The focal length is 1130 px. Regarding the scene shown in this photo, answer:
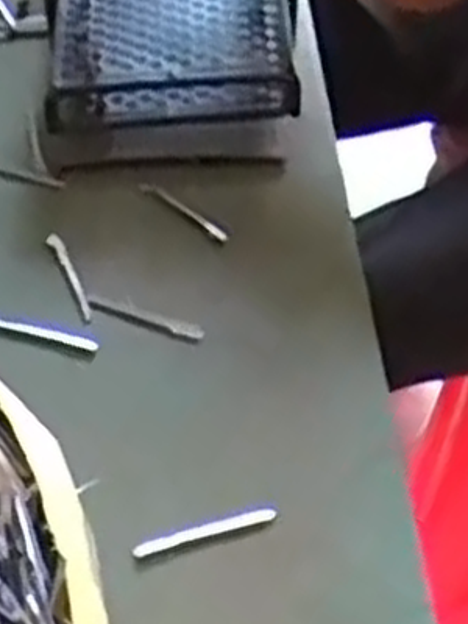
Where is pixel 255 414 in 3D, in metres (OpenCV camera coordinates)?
(0.010, 0.052, 0.581)

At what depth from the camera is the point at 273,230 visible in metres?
0.673

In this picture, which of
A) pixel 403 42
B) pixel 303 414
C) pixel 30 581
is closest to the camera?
pixel 30 581

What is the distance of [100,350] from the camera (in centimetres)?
61.1

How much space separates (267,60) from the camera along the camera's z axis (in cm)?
69.9

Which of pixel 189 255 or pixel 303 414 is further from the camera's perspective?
pixel 189 255

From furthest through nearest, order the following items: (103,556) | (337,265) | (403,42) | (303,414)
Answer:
(403,42)
(337,265)
(303,414)
(103,556)

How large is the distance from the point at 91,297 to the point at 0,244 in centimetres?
6.3

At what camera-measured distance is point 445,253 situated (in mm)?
894

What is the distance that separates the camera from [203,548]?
524 mm

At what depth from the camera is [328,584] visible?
0.510m

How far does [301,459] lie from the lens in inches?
21.76

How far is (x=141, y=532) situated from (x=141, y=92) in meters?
0.283

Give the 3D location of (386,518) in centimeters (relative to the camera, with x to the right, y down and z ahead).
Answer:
(6.9, 9.4, 52.7)

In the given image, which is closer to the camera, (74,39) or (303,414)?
(303,414)

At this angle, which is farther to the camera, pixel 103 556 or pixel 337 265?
pixel 337 265

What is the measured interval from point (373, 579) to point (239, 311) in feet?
0.594

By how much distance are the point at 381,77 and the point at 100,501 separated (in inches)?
18.99

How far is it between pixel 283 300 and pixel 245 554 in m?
0.167

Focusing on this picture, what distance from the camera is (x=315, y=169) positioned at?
712 mm

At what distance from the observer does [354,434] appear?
0.559 meters

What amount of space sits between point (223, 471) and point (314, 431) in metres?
0.049

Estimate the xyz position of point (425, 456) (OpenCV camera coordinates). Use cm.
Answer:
(15.6, 11.9, 95.3)
